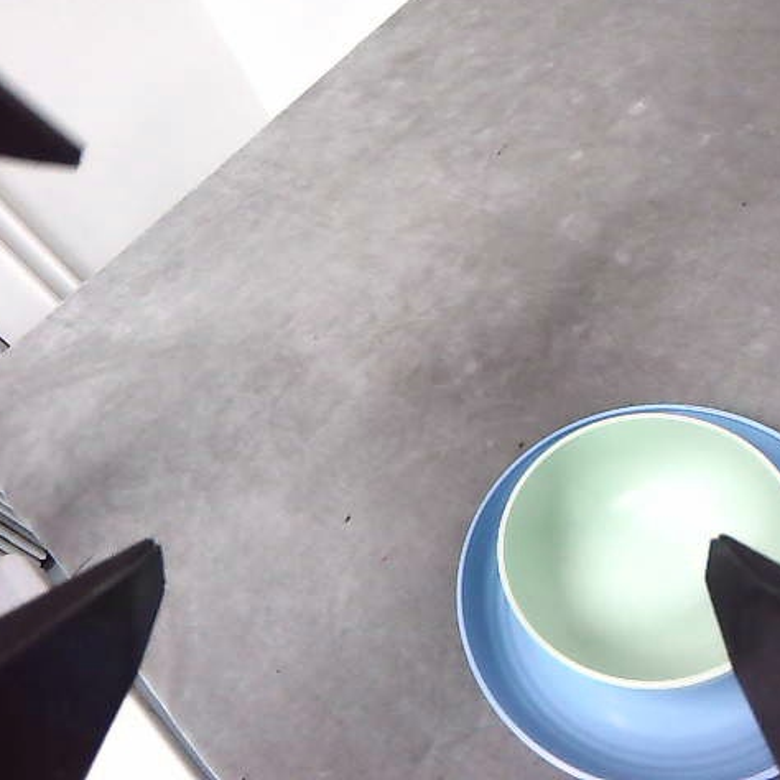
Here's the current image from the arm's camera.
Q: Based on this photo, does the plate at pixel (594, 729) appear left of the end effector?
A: no
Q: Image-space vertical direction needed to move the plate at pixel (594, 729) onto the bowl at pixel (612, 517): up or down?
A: up
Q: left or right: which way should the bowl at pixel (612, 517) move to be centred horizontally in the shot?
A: left
